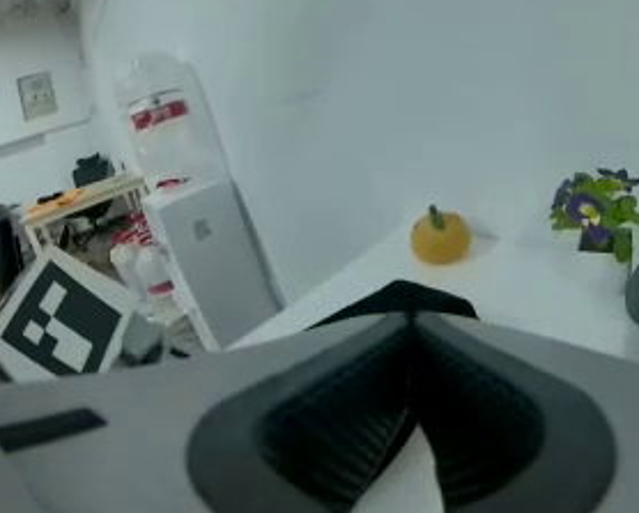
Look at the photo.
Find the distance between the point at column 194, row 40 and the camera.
About 1106 mm.
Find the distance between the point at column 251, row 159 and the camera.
About 1114 mm.
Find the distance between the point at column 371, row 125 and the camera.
About 639 mm.
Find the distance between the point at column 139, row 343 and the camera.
About 214 mm.
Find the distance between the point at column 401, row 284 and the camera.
About 475 mm.
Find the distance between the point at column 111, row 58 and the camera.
About 2430 mm.
